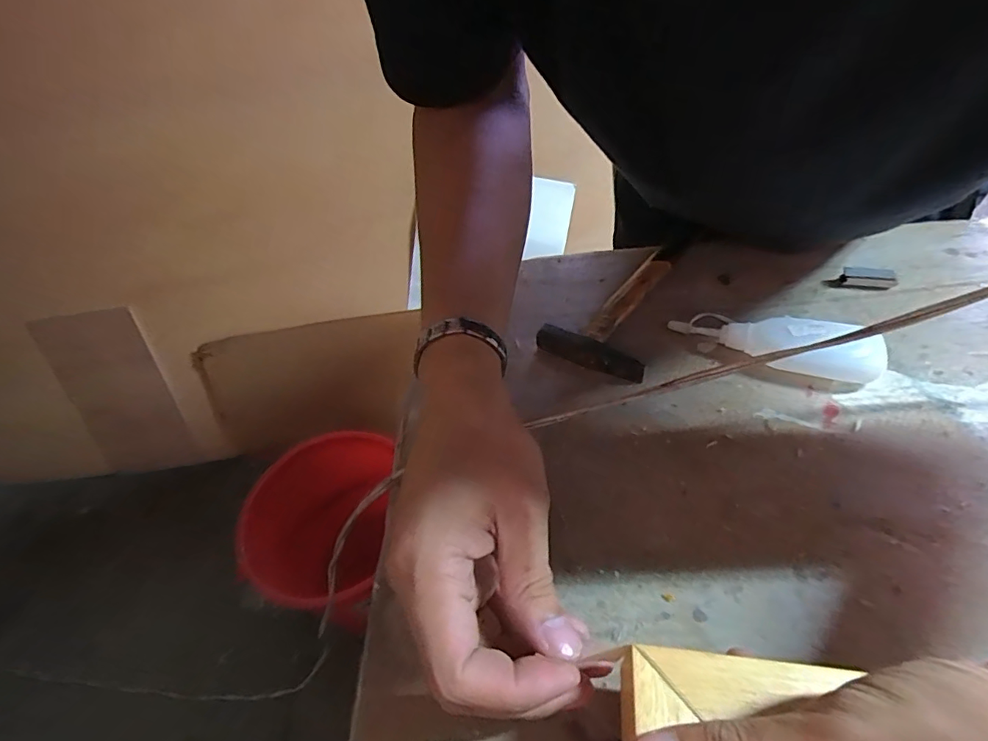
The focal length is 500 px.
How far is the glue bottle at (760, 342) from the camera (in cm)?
32.6
